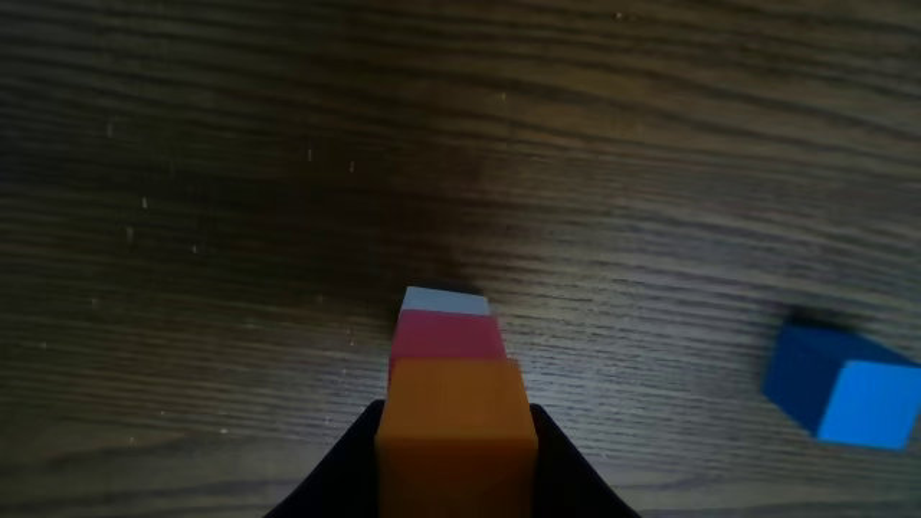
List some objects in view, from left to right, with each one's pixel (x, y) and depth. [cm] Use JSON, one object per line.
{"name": "blue block", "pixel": [415, 298], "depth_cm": 13.7}
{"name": "blue block", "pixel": [844, 387], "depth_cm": 13.1}

